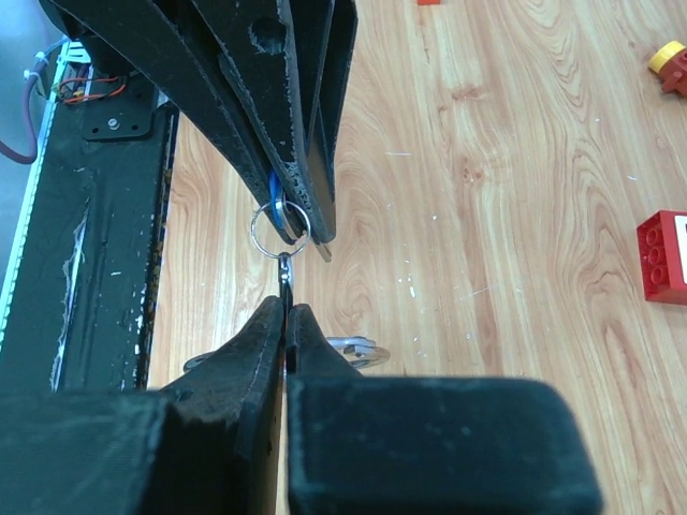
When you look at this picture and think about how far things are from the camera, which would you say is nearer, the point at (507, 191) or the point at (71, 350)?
point at (71, 350)
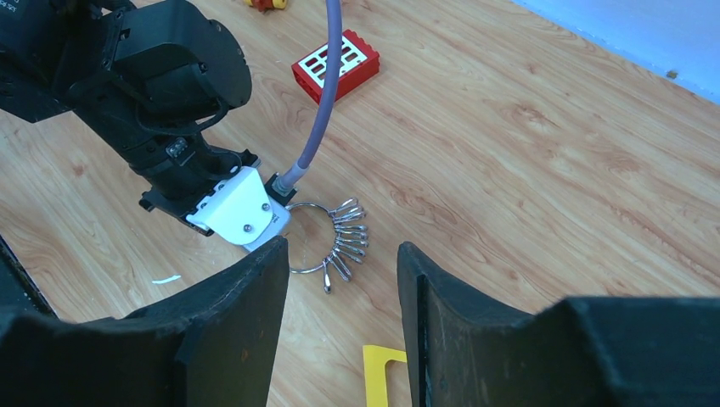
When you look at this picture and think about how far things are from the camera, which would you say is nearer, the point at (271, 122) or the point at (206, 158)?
point at (206, 158)
